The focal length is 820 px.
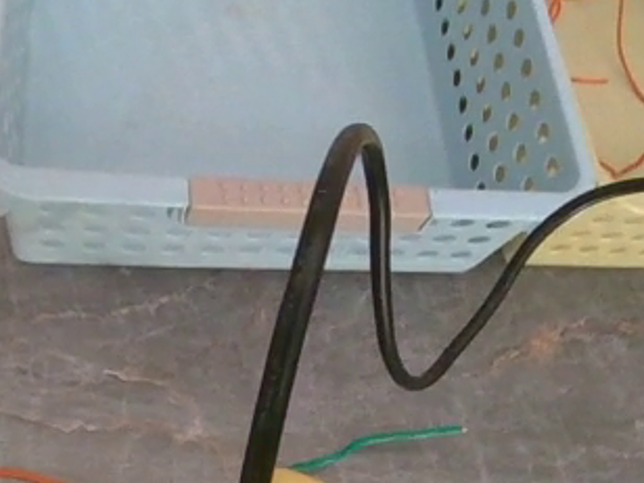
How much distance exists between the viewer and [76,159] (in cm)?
33.0

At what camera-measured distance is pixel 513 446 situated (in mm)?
339

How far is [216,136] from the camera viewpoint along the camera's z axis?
1.166 ft

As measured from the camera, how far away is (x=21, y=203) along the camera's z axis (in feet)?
0.836

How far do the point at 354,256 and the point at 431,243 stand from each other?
0.030 metres

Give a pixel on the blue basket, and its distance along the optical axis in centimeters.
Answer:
(201,205), 24.7 centimeters

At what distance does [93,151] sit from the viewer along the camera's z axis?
13.15 inches

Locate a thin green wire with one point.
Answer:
[398, 435]

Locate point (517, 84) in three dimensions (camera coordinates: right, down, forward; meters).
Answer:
(0.077, -0.063, 0.337)

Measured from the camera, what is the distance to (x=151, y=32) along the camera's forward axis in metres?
0.370

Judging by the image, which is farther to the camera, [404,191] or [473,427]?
[473,427]

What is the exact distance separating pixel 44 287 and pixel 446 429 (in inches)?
6.55

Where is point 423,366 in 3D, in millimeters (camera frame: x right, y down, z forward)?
(40, 51, 342)

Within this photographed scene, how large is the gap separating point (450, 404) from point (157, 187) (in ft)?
0.523

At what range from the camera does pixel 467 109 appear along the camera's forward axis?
0.372 metres

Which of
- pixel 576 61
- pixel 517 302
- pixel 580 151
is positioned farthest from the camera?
pixel 576 61

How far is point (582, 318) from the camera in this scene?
376mm

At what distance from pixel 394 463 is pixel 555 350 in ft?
0.304

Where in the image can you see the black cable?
[293, 279]

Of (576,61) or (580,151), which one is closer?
(580,151)
